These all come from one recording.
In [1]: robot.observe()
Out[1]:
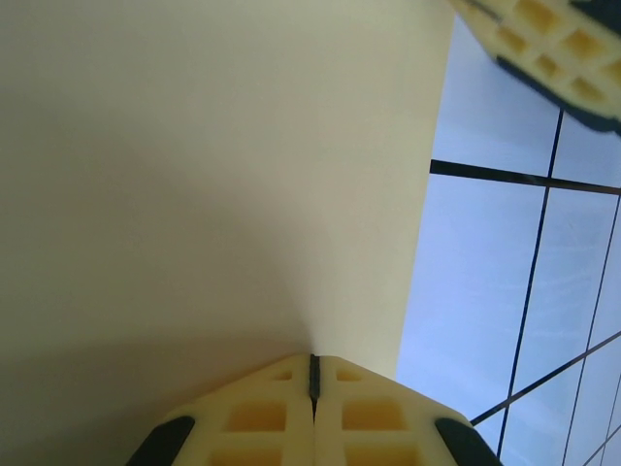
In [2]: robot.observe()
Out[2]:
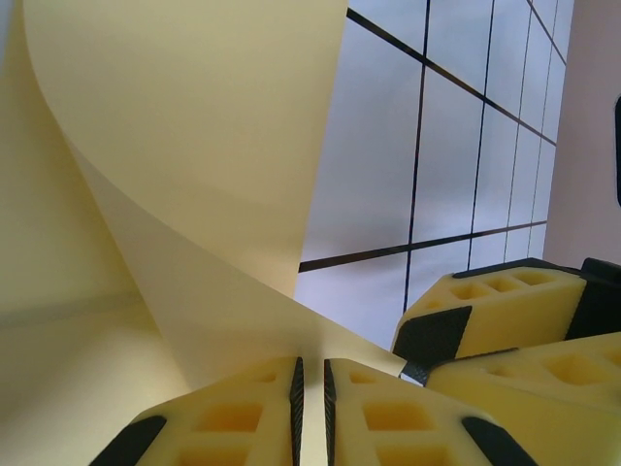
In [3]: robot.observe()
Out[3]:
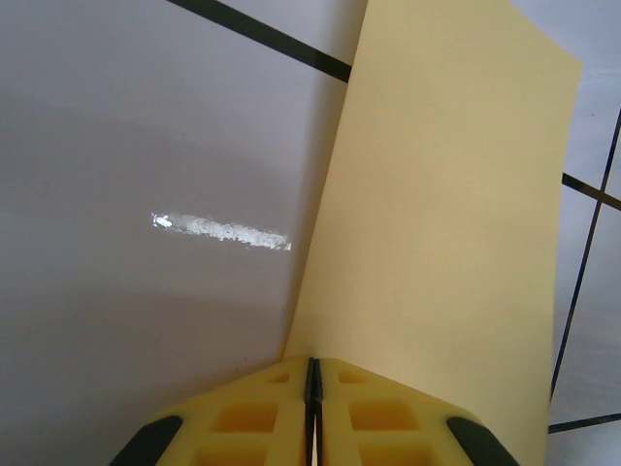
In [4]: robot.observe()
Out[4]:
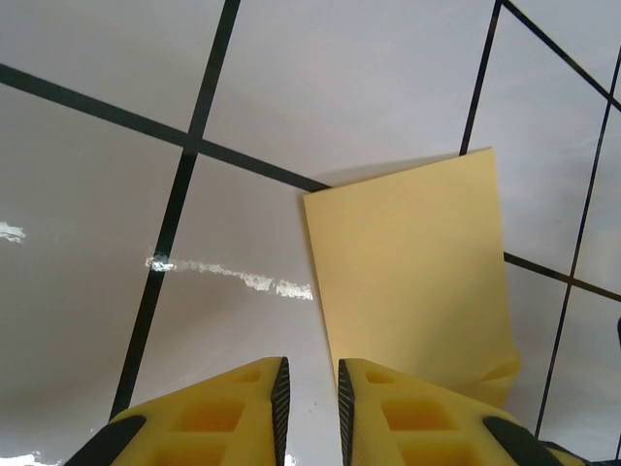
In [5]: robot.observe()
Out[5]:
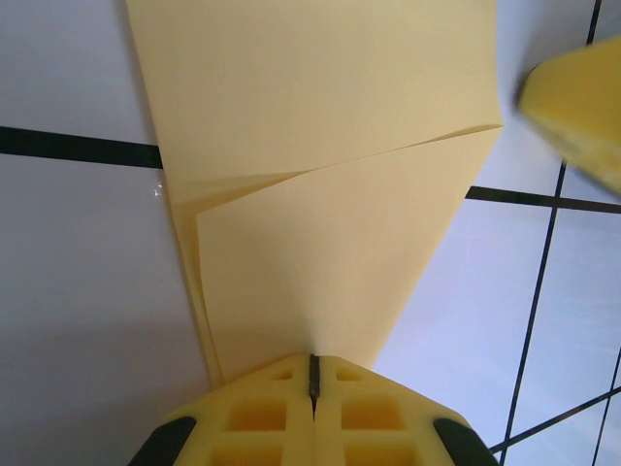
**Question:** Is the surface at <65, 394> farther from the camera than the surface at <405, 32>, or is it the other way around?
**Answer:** The surface at <405, 32>

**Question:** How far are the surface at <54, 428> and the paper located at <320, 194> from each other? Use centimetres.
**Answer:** 6.8 cm

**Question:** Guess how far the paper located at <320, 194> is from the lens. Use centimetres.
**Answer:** 8.7 cm

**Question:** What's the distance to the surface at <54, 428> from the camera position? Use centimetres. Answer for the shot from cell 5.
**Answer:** 6.8 cm

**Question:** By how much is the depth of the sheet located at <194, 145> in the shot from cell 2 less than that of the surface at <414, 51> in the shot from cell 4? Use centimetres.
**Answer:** 2.8 cm

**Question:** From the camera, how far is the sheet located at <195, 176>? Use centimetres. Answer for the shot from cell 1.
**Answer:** 7.0 cm

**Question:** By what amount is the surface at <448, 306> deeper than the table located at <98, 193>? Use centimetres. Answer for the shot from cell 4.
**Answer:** 6.2 cm

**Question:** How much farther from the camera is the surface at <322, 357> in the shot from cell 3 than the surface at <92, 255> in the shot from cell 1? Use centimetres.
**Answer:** 3.5 cm

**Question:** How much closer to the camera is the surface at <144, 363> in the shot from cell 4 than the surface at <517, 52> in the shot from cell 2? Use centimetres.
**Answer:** 22.5 cm

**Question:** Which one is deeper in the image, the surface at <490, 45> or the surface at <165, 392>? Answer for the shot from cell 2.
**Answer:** The surface at <490, 45>

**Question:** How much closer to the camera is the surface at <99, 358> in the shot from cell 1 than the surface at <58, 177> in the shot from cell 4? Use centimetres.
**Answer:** 2.2 cm

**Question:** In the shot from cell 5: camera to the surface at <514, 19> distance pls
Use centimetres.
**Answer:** 11.0 cm

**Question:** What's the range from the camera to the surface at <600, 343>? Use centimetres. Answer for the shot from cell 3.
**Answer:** 17.4 cm

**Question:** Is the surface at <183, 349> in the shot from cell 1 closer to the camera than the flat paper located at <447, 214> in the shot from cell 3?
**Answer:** Yes

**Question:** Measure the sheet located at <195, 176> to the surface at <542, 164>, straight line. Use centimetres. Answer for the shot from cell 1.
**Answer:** 14.2 cm

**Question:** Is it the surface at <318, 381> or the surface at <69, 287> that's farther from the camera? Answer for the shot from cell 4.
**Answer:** The surface at <318, 381>

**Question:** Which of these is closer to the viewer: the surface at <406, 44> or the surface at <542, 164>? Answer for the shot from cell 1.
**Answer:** The surface at <406, 44>

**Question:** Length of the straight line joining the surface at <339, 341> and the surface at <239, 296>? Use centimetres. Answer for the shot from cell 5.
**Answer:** 3.2 cm

